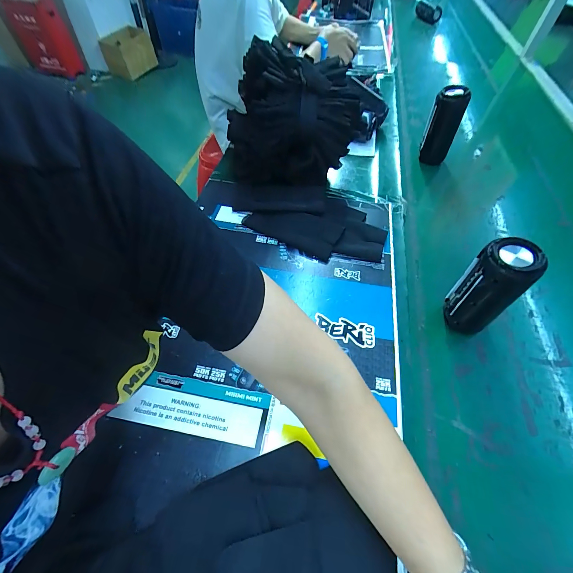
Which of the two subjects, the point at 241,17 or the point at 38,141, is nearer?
the point at 38,141

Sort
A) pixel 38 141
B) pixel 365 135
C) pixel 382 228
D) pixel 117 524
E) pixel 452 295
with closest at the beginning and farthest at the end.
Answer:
pixel 38 141 < pixel 117 524 < pixel 452 295 < pixel 382 228 < pixel 365 135

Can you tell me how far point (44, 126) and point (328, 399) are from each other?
0.824 ft

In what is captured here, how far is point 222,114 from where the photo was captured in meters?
0.90

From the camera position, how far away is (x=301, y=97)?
452 millimetres

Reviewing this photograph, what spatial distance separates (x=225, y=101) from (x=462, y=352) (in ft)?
2.90

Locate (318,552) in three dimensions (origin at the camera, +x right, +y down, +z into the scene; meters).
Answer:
(0.027, 0.225, 0.247)

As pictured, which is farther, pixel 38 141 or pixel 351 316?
pixel 351 316

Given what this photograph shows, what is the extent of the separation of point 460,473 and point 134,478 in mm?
351

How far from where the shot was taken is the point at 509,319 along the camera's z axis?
438 mm

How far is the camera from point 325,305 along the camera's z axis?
1.429 feet

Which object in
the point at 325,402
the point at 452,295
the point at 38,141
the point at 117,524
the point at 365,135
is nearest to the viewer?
the point at 38,141

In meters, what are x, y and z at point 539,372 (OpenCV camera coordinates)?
(0.341, 0.116, 0.393)

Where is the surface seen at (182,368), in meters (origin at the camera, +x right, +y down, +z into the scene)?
(-0.133, 0.104, 0.373)

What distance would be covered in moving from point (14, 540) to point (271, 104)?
1.803 ft

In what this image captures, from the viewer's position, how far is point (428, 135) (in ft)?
2.07

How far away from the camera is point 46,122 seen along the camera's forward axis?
0.14m

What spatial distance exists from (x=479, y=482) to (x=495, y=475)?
2.2 centimetres

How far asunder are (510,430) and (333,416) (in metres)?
0.26

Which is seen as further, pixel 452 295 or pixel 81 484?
pixel 452 295

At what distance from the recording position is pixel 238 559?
0.792 ft

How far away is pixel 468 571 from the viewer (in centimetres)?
22.4

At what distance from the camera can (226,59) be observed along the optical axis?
736mm
